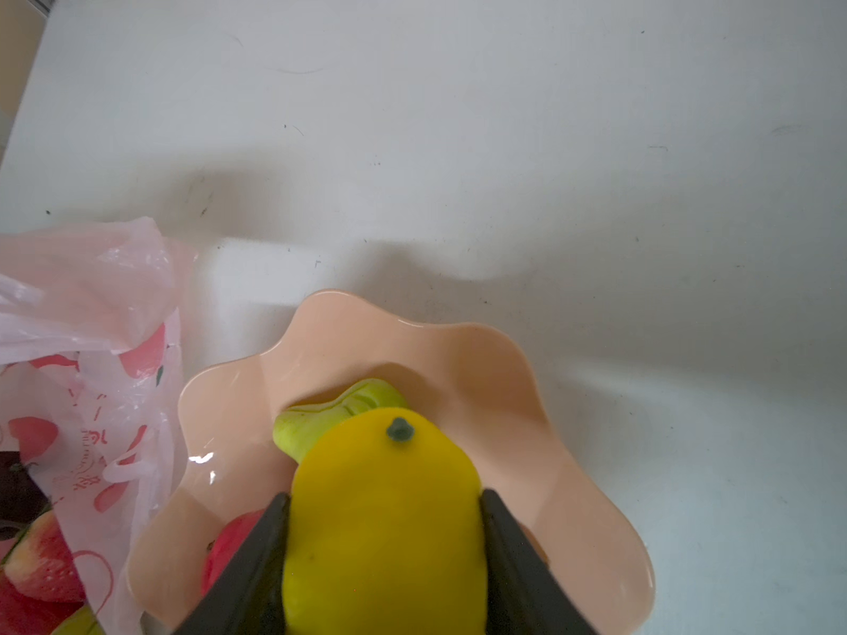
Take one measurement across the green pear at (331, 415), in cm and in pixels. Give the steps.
Actual size ~ 7.8 cm
Edges: (275, 444), (391, 385)
Size in the image = sqrt((391 - 275)**2 + (444 - 385)**2) = 130 px
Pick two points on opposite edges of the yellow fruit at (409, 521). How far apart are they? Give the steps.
Actual size ~ 4.4 cm
Edges: (289, 521), (481, 521)
Size in the image = 481 - 289 = 192 px
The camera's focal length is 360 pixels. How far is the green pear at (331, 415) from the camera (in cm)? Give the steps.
Depth = focal length * actual size / size in the image = 360 * 7.8 / 130 = 21.6 cm
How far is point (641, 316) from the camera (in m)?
0.211
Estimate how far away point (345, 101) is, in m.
0.299
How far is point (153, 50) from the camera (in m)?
0.384
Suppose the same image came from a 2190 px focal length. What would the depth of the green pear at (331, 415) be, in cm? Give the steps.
Depth = focal length * actual size / size in the image = 2190 * 7.8 / 130 = 131.4 cm
